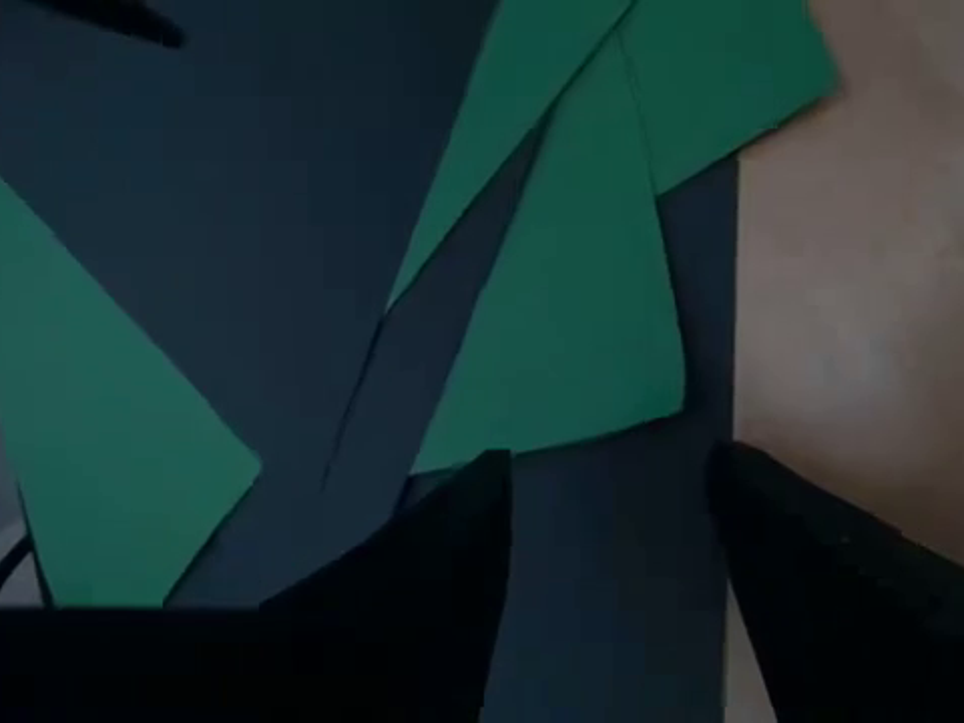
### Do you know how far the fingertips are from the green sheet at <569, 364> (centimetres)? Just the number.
2.7

